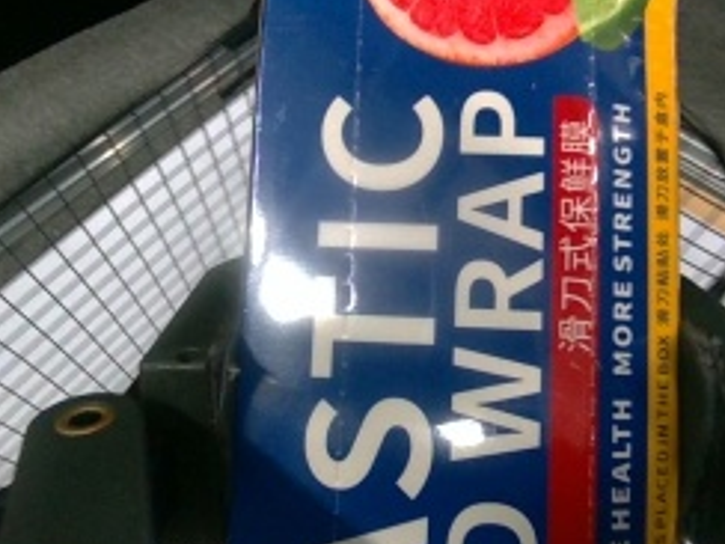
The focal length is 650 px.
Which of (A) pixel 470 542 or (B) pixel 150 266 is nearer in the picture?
(A) pixel 470 542

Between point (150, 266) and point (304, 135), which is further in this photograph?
point (150, 266)

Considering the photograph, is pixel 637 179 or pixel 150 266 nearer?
pixel 637 179

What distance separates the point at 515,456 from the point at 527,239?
2.2 centimetres

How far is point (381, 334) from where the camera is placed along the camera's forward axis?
65 millimetres

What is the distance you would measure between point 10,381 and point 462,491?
35.0 cm

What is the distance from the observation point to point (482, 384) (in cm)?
6.5

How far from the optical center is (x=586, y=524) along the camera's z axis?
0.209 feet

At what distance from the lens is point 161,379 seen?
62mm

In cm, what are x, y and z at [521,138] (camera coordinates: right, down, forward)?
(1.6, -1.4, 6.6)

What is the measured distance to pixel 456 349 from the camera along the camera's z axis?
65 mm

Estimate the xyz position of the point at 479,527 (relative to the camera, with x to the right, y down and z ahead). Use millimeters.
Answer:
(12, 25, 64)

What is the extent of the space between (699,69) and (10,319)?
137.2 centimetres

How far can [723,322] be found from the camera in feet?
0.224

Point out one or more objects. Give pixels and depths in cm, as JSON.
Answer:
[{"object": "long blue-and-red cardboard plastic-wrap box", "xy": [459, 286], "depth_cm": 6.5}]

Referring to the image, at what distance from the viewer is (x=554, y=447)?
6.4 centimetres

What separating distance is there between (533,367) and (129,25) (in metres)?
1.341

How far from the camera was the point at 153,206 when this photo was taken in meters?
0.403
